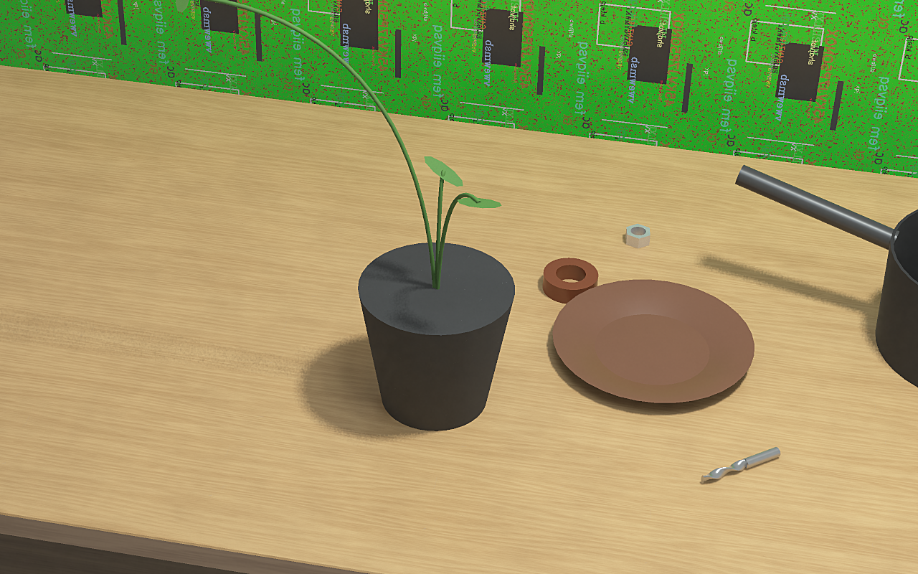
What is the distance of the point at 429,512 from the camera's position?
166.2cm

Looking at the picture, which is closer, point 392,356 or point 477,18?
point 392,356

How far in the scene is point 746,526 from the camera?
165.8 centimetres

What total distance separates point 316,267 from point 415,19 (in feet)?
1.460

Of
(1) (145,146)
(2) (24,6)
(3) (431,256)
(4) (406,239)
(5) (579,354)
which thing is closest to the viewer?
(3) (431,256)

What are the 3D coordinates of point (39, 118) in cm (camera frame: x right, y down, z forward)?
(-50.8, -20.4, 220.3)

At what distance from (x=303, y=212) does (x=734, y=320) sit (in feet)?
1.659

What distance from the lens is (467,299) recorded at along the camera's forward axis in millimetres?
1702

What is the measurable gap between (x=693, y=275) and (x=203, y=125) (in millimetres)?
635

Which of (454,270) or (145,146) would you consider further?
(145,146)

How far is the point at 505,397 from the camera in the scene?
5.896 feet

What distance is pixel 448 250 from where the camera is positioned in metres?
1.766

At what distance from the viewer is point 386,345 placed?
1.693 m

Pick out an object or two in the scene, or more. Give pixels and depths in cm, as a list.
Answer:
- nut (637, 236): 200.7 cm
- plate (653, 341): 187.0 cm

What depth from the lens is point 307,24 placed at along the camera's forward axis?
2.303 meters

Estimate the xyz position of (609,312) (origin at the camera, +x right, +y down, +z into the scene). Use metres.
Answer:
(0.157, 0.027, 1.902)

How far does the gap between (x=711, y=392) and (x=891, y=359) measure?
0.203 meters

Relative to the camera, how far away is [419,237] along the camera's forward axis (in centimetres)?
201.9
